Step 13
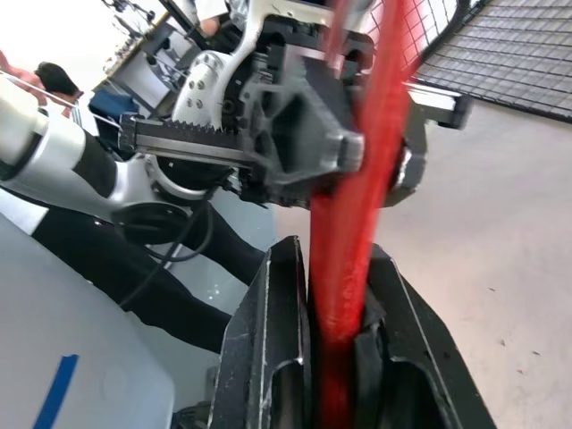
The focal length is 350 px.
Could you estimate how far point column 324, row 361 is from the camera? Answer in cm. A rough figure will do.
approximately 6 cm
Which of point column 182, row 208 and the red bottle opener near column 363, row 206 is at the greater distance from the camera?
point column 182, row 208
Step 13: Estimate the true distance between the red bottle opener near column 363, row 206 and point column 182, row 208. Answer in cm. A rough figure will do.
approximately 26 cm
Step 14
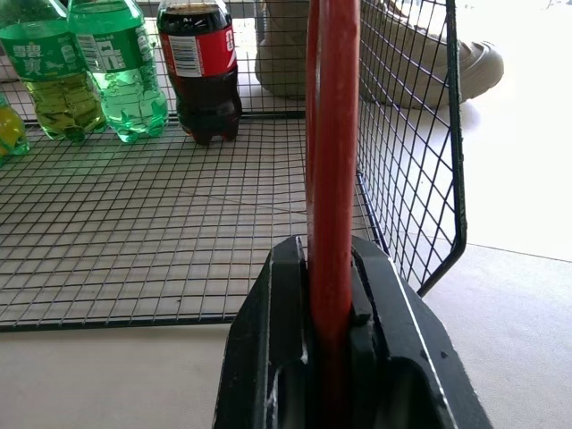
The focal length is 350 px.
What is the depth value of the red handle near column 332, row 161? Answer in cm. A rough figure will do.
approximately 6 cm
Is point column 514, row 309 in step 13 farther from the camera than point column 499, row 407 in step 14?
yes
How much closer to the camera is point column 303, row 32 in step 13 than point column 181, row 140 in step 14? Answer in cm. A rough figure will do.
22 cm
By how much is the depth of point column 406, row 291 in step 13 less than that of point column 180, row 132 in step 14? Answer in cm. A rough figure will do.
28 cm
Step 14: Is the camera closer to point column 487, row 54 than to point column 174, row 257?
no
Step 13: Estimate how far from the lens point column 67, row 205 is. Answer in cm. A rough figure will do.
approximately 28 cm
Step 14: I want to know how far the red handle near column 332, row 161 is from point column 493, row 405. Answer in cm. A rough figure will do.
approximately 16 cm
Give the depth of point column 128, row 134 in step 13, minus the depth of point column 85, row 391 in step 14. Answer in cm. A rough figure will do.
-5 cm
